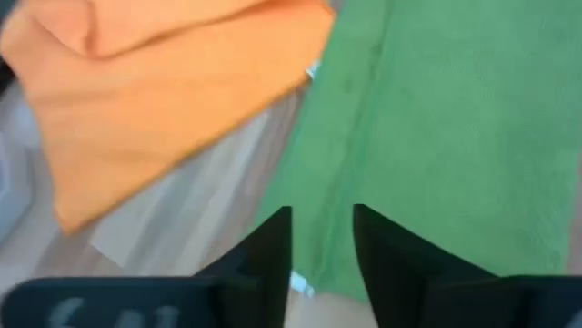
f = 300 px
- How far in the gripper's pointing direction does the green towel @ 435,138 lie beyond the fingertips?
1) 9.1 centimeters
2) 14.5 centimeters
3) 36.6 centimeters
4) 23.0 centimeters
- 1) 9.1 centimeters
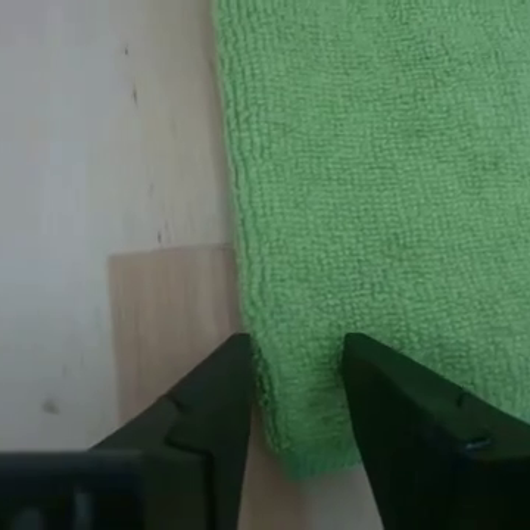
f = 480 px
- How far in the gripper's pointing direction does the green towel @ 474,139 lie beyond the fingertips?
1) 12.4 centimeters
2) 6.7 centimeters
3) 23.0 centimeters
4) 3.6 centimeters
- 4) 3.6 centimeters
